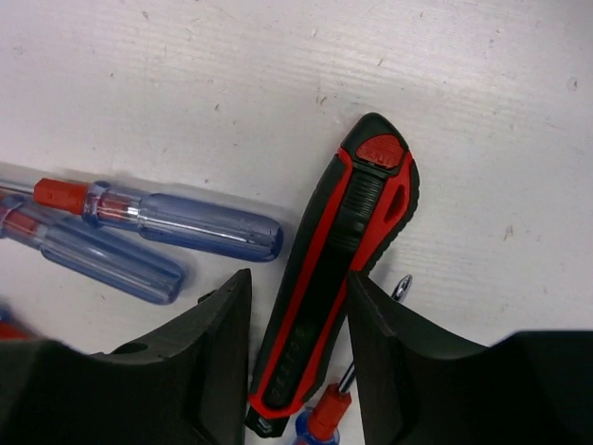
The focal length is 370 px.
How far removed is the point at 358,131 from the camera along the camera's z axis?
0.448 ft

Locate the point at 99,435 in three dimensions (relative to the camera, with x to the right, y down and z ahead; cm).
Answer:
(-2.3, 2.5, 4.4)

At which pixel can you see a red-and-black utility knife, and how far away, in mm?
(334,259), 148 mm

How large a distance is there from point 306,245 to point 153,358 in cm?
8.7

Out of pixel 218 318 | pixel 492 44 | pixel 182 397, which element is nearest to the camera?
pixel 182 397

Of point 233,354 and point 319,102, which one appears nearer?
point 233,354

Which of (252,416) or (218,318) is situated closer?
(218,318)

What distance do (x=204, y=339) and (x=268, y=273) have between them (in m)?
0.089

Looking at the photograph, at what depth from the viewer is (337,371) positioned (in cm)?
18.3

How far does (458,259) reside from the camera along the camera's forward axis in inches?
6.59

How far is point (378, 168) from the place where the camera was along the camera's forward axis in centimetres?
13.6

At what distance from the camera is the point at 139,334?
182 mm

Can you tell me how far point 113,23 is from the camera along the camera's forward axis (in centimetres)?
14.7

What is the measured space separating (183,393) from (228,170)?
4.34 inches

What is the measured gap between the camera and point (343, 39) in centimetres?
14.6

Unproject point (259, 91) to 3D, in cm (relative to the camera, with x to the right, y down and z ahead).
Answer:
(-1.5, -5.3, 15.2)

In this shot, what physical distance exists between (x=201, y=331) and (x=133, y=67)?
11.7 cm

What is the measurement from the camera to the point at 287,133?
155 millimetres
